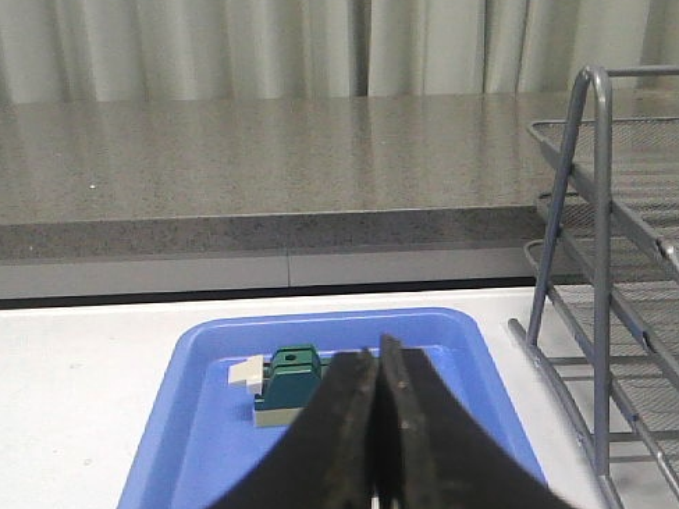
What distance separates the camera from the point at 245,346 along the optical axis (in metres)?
0.620

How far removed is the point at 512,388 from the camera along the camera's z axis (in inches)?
22.29

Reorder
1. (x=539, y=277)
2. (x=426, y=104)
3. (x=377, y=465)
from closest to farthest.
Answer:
(x=377, y=465) → (x=539, y=277) → (x=426, y=104)

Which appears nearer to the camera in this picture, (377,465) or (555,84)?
(377,465)

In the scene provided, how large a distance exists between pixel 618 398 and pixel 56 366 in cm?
47.2

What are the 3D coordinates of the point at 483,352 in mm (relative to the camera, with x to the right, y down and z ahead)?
(119, 81, 561)

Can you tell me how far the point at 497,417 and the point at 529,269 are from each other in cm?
27.9

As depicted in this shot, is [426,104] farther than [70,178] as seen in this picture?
Yes

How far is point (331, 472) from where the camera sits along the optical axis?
77mm

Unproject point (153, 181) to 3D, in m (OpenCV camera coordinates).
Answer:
(-0.217, -0.086, 0.813)

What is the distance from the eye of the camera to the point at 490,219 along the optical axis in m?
0.699

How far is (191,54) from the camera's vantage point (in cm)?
122.1

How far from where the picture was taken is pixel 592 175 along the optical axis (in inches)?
18.02

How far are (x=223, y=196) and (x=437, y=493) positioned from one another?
0.701 metres

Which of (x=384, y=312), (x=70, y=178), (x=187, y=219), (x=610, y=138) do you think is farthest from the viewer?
(x=70, y=178)

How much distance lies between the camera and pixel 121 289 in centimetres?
73.7

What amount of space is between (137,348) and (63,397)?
0.271ft

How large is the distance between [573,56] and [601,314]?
0.965 metres

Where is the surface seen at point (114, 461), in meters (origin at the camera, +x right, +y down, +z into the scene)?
(-0.162, 0.149, 0.510)

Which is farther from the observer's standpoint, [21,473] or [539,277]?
[539,277]

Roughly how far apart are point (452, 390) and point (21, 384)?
36.7 cm

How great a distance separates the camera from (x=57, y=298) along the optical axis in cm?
74.0

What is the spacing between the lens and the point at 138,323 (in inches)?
27.26
